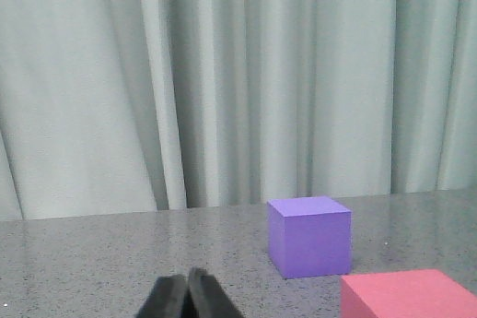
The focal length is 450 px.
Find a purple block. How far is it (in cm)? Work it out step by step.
Pixel: (309, 244)
Opposite edges: (268, 238), (350, 236)
Span in pixels = √((350 - 268)² + (238 - 236)²) = 82 px
Actual span ≈ 7.9 cm
Depth = focal length · actual span / span in pixels = 450 · 7.9 / 82 = 43.4 cm
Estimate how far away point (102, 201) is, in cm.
67.2
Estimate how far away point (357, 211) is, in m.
0.604
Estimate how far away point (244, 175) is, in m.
0.697
